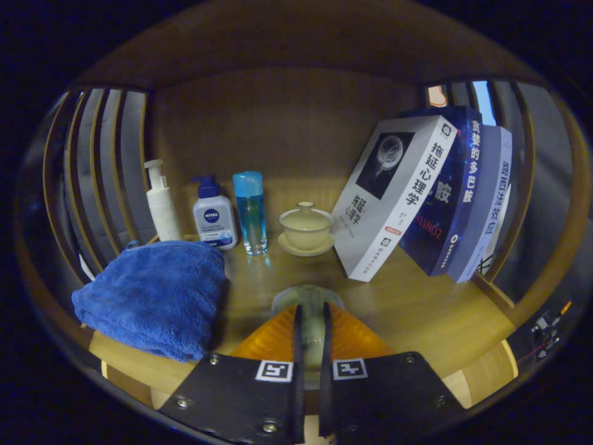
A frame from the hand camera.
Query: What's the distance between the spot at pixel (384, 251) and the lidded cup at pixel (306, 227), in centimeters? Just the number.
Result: 10.5
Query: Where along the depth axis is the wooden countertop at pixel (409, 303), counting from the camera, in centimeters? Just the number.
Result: 18.7
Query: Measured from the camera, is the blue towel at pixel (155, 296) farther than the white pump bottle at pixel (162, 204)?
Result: No.
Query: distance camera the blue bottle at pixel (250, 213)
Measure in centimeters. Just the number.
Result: 26.6
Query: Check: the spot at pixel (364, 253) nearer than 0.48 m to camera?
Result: Yes.
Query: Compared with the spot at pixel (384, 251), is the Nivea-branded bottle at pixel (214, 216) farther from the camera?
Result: Yes.
